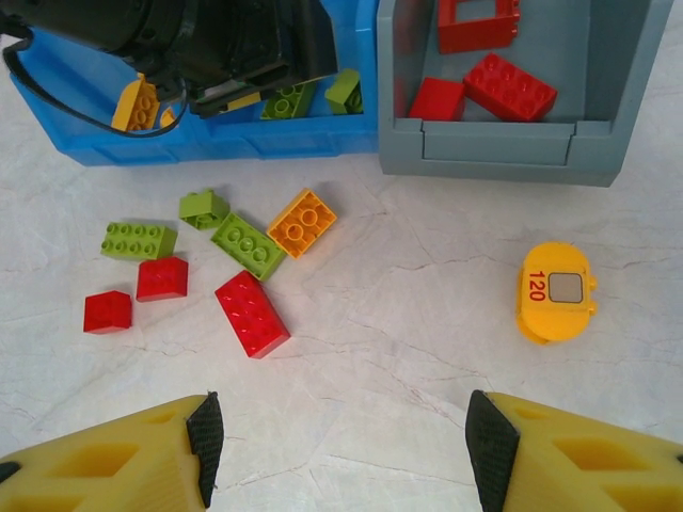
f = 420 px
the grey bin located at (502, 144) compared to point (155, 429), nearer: Point (155, 429)
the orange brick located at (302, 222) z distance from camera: 32.6 cm
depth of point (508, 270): 30.0 cm
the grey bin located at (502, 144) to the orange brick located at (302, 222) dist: 15.2 cm
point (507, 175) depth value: 28.2 cm
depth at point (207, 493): 8.6 cm
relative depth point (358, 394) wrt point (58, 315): -9.5 cm
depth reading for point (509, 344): 28.5 cm
